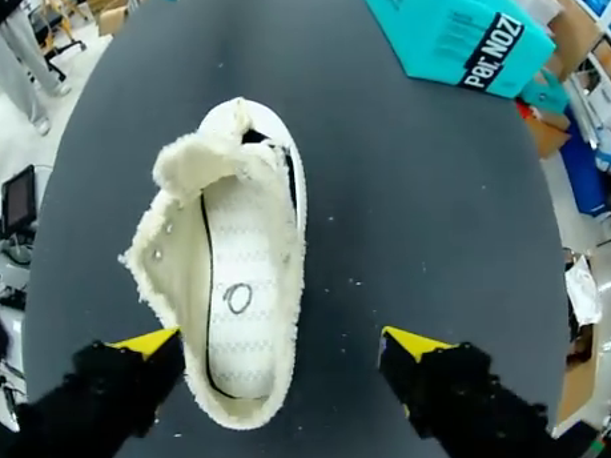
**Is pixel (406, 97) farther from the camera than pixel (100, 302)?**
Yes.

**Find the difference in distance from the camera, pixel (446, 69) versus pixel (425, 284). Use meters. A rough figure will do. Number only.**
0.06

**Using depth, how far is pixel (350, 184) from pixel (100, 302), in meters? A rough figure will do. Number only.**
0.27

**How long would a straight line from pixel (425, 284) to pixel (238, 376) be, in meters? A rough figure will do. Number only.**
0.18

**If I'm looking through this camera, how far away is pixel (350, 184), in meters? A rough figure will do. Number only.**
0.26

